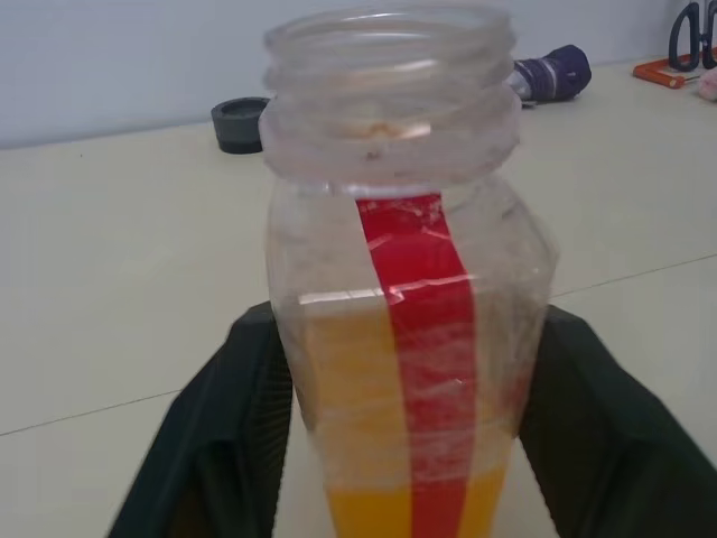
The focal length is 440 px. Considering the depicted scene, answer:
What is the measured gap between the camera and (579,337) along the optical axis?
72 mm

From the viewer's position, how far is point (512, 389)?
0.07 metres

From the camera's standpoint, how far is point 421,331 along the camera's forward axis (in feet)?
0.21

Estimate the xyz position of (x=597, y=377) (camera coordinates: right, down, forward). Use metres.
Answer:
(0.034, 0.016, 0.064)

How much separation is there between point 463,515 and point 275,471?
0.04 metres

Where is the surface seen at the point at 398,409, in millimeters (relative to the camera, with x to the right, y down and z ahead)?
(6, 21, 66)

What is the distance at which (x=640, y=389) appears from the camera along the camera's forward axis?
0.210 ft

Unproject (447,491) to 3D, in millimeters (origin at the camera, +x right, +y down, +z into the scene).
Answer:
(15, 37, 73)

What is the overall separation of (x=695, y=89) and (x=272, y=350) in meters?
0.65

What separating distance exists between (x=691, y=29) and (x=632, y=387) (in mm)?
730

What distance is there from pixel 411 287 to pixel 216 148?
0.45 metres

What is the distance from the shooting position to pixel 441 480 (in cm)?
7.1

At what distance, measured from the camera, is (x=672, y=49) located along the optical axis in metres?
0.58

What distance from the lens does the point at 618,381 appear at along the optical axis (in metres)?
0.06

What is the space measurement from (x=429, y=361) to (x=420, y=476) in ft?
0.07

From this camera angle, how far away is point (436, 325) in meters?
0.06

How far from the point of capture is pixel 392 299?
0.205 ft
